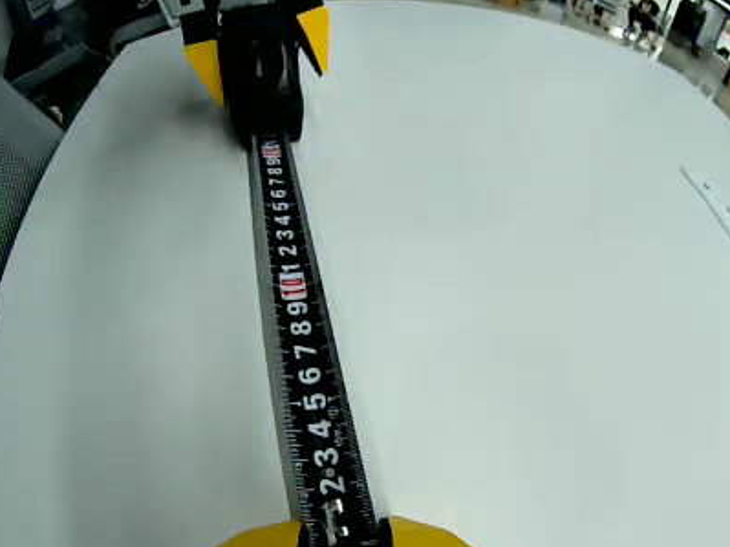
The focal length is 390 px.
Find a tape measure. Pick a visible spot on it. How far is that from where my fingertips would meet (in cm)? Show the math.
Where the fingertips would meet: pixel (355, 507), depth ≈ 12.5 cm
Tape measure: pixel (313, 418), depth ≈ 13.5 cm
Forward = object depth − fingertip depth = 13.5 − 12.5 = 1.0 cm
Right of the fingertips ≈ -1.5 cm
Down from the fingertips ≈ -3.1 cm
Total distance = √(forward² + right² + down²) = √(1.0² + (-1.5)² + (-3.1)²) = 3.6 cm
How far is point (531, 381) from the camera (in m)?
0.153
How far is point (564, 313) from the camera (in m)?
0.169
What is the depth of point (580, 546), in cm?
12.1
